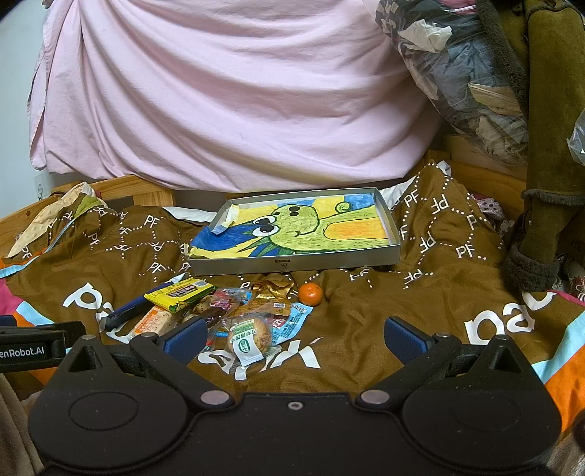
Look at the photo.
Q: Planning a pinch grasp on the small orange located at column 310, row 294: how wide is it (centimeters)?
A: About 3.4 cm.
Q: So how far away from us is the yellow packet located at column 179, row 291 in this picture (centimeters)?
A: About 35.1 cm.
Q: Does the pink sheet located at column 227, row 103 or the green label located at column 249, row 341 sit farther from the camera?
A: The pink sheet.
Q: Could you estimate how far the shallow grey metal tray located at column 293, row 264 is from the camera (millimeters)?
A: About 421 mm.
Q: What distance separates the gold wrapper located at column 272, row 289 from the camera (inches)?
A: About 15.0 in.
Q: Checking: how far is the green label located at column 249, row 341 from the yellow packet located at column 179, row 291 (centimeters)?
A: About 14.7 cm.
